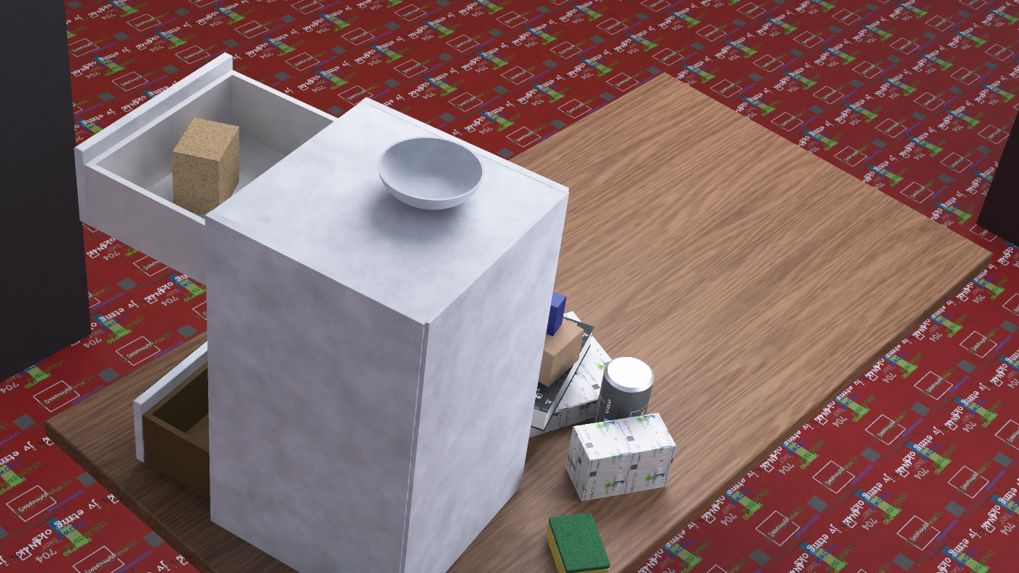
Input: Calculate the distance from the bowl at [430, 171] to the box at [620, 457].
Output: Straight line: 0.49 m.
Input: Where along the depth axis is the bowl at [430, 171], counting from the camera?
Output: Its depth is about 1.77 m.
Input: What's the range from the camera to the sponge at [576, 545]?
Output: The depth is 1.97 m.
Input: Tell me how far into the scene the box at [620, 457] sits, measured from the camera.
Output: It's roughly 2.04 m from the lens.
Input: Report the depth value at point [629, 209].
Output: Approximately 2.56 m.
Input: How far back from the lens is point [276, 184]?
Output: Looks like 1.73 m.
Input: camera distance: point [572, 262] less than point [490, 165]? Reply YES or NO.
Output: NO.
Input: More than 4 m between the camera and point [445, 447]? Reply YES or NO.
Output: NO.
